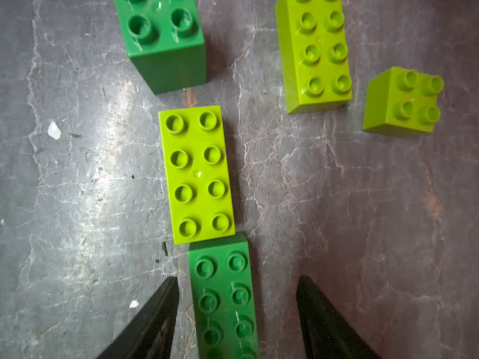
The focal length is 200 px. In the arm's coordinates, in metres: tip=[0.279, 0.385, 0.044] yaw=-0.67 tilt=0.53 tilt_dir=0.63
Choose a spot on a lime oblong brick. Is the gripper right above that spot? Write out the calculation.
Lime oblong brick: at (198, 173)
Going straight down, the gripper lands at: (232, 279)
Offset right in the picture ≈ -0.019 m
Offset up in the picture ≈ 0.051 m
Picture right, in the arm's axes = (cos(yaw), sin(yaw)) = (cos(-0.67), sin(-0.67)) = (0.784, -0.621)
Picture up, in the arm's axes = (-sin(yaw), cos(yaw)) = (0.621, 0.784)
Move = offset right · picture right + offset up · picture up = -0.019 · (0.784, -0.621) + 0.051 · (0.621, 0.784) = (0.017, 0.052) m
New position = tip + move = (0.279, 0.385) + (0.017, 0.052) = (0.296, 0.437) m
Length of the move = √(0.017² + 0.052²) = 0.055 m
Lined up (within 0.02 m)? 0.055 ≥ 0.02, so no
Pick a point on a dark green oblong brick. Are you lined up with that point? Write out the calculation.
Dark green oblong brick: at (224, 298)
Going straight down, the gripper lands at: (232, 279)
Offset right in the picture ≈ -0.004 m
Offset up in the picture ≈ -0.010 m
Picture right, in the arm's axes = (cos(yaw), sin(yaw)) = (cos(-0.67), sin(-0.67)) = (0.784, -0.621)
Picture up, in the arm's axes = (-sin(yaw), cos(yaw)) = (0.621, 0.784)
Move = offset right · picture right + offset up · picture up = -0.004 · (0.784, -0.621) + (-0.010) · (0.621, 0.784) = (-0.009, -0.005) m
New position = tip + move = (0.279, 0.385) + (-0.009, -0.005) = (0.270, 0.380) m
Length of the move = √((-0.009)² + (-0.005)²) = 0.010 m
Lined up (within 0.02 m)? 0.010 < 0.02, so yes
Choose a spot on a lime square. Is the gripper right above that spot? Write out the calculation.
Lime square: at (404, 102)
Going straight down, the gripper lands at: (232, 279)
Offset right in the picture ≈ 0.094 m
Offset up in the picture ≈ 0.090 m
Picture right, in the arm's axes = (cos(yaw), sin(yaw)) = (cos(-0.67), sin(-0.67)) = (0.784, -0.621)
Picture up, in the arm's axes = (-sin(yaw), cos(yaw)) = (0.621, 0.784)
Move = offset right · picture right + offset up · picture up = 0.094 · (0.784, -0.621) + 0.090 · (0.621, 0.784) = (0.130, 0.012) m
New position = tip + move = (0.279, 0.385) + (0.130, 0.012) = (0.409, 0.397) m
Length of the move = √(0.130² + 0.012²) = 0.131 m
Lined up (within 0.02 m)? 0.131 ≥ 0.02, so no
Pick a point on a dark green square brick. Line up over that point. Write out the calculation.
Dark green square brick: at (164, 37)
Going straight down, the gripper lands at: (232, 279)
Offset right in the picture ≈ -0.033 m
Offset up in the picture ≈ 0.103 m
Picture right, in the arm's axes = (cos(yaw), sin(yaw)) = (cos(-0.67), sin(-0.67)) = (0.784, -0.621)
Picture up, in the arm's axes = (-sin(yaw), cos(yaw)) = (0.621, 0.784)
Move = offset right · picture right + offset up · picture up = -0.033 · (0.784, -0.621) + 0.103 · (0.621, 0.784) = (0.038, 0.101) m
New position = tip + move = (0.279, 0.385) + (0.038, 0.101) = (0.317, 0.486) m
Length of the move = √(0.038² + 0.101²) = 0.108 m
Lined up before moving (within 0.02 m)? 0.108 ≥ 0.02, so no
